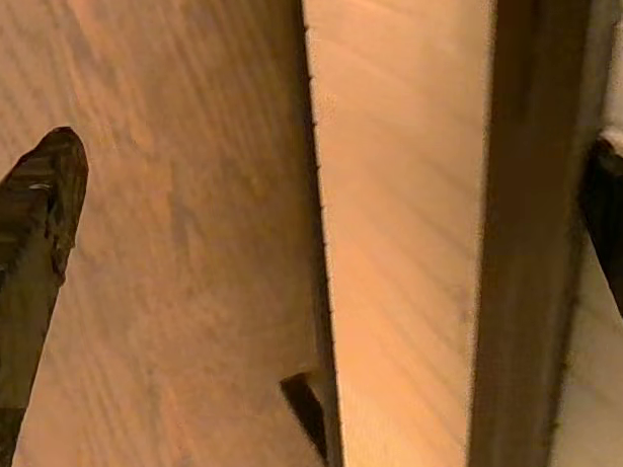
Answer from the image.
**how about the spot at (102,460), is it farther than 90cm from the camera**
no

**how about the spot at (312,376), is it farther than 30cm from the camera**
yes

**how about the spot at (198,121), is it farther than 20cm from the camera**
yes

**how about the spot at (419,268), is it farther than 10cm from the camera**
yes

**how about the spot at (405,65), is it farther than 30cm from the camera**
no

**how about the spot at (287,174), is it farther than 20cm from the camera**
yes

